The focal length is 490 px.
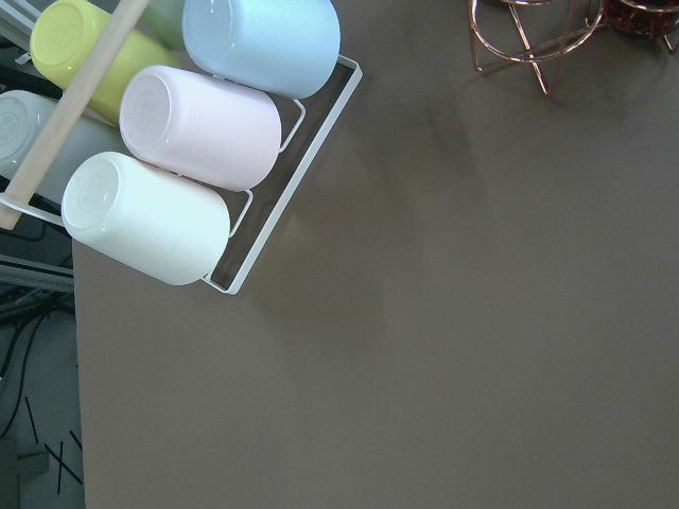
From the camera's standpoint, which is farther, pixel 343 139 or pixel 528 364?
pixel 343 139

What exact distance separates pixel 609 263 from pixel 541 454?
5.46 inches

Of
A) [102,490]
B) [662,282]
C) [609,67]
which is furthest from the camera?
[102,490]

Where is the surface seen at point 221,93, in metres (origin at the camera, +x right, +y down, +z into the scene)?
(-0.074, -0.102, 0.307)

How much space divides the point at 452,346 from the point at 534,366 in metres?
0.057

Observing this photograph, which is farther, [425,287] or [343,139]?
[343,139]

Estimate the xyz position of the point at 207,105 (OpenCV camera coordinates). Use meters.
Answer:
(-0.080, -0.092, 0.299)

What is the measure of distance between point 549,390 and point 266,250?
243 millimetres

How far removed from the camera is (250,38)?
0.970 feet

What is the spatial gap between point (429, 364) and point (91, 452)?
31.1 cm

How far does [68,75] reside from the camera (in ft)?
1.073

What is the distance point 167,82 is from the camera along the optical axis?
29.0cm

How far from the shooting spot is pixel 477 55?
401mm

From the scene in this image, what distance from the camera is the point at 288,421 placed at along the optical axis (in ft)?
1.274

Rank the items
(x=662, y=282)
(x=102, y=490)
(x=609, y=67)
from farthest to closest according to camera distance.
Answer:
1. (x=102, y=490)
2. (x=609, y=67)
3. (x=662, y=282)

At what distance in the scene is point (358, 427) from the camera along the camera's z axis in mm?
371

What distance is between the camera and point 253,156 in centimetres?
32.6

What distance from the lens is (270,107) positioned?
1.091 ft

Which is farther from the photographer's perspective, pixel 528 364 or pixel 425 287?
pixel 425 287

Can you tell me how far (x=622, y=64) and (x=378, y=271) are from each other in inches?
9.41

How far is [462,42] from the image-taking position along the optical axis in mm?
407

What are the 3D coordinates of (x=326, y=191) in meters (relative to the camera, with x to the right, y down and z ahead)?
(-0.012, -0.056, 0.417)

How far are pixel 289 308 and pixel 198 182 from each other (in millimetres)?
127
